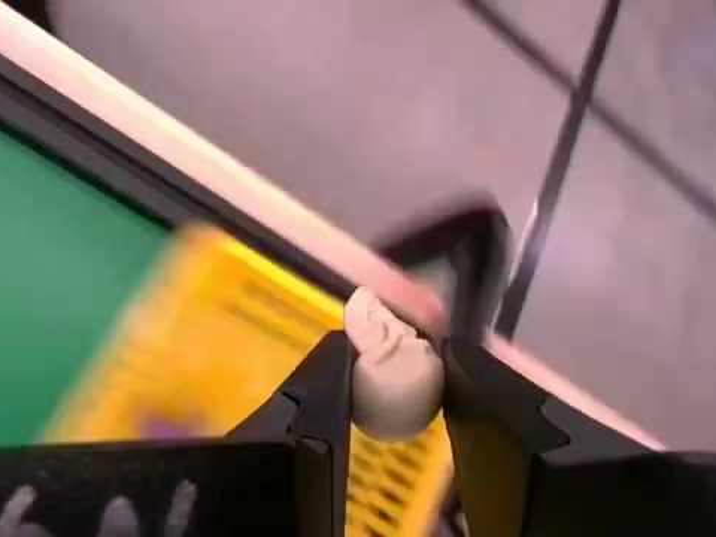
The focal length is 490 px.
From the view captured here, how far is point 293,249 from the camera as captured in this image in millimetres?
209

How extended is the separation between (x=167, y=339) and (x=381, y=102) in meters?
1.32

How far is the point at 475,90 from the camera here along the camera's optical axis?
1641 mm

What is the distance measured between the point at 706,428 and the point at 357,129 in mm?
1794

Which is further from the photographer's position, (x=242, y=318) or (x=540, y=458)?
(x=242, y=318)

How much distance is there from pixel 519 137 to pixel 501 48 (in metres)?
0.34

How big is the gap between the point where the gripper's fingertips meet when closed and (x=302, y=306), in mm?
70

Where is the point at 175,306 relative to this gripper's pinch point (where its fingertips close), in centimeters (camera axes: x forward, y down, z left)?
(4.4, -0.6, 6.8)

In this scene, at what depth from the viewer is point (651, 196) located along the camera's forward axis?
202.1cm

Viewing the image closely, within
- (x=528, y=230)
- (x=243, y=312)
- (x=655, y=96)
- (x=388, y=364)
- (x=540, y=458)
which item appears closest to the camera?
(x=540, y=458)

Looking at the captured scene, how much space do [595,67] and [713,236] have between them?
3.080ft

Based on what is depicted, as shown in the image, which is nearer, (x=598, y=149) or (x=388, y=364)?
(x=388, y=364)

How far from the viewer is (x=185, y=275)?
6.02 inches

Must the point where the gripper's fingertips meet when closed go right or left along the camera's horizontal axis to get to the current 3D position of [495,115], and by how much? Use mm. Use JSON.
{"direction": "right", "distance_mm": 463}

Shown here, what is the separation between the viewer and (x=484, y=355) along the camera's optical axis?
9.3cm

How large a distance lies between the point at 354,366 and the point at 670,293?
2.26 meters

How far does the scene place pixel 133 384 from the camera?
0.16 m

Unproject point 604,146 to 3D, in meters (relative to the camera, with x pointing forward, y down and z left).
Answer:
(1.942, -0.486, -0.987)

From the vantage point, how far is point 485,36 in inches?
67.34

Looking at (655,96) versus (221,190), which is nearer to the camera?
(221,190)

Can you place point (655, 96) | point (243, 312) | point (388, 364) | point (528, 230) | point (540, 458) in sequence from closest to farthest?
point (540, 458), point (388, 364), point (243, 312), point (528, 230), point (655, 96)

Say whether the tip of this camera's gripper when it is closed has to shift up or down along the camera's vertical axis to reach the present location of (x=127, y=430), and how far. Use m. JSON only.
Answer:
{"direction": "down", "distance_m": 0.038}

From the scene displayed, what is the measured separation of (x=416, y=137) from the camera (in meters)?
1.46

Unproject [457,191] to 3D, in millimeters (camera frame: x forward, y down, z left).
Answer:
(1523, -240, -309)

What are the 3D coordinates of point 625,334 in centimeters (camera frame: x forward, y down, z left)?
(179.1, 24.5, -98.7)

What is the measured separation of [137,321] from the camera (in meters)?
0.20

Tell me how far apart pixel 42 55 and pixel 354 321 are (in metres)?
0.17
